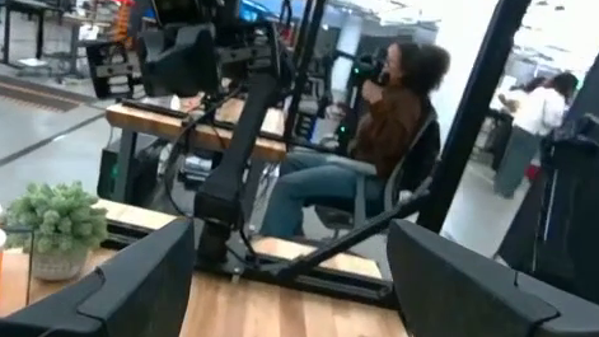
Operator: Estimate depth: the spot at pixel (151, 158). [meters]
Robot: The depth is 2.269 meters.
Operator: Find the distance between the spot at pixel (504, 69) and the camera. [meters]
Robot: Close to 0.656 meters.
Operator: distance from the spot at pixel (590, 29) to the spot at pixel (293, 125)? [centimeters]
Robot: About 407.9 centimeters apart.
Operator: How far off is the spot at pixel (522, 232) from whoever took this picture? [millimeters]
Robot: I'd say 2998 millimeters.
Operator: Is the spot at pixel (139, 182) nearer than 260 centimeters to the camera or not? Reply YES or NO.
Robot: YES
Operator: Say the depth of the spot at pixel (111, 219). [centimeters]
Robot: 77.6 centimeters or so.
